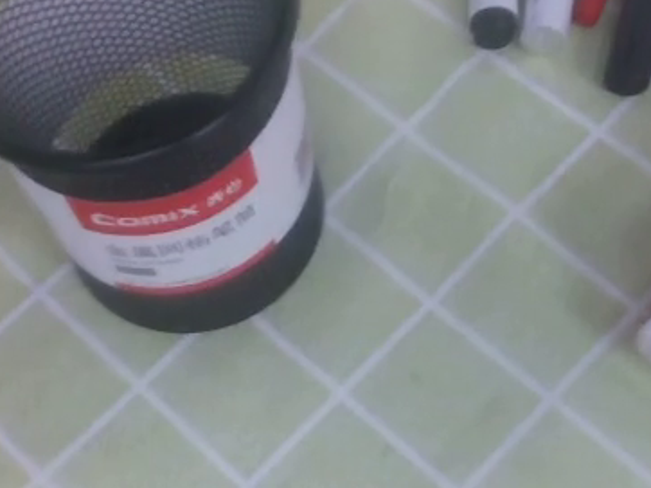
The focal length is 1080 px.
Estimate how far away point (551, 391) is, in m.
0.319
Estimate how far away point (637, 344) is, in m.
0.315
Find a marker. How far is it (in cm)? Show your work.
Position in the image: (504, 17)
Edge pixels: (470, 6), (517, 6)
Span in the image = 517 - 470 = 47 px
True span ~ 1.5 cm
Depth = focal length * true span / span in the image = 1080 * 1.5 / 47 = 34.5 cm
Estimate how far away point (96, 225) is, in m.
0.278
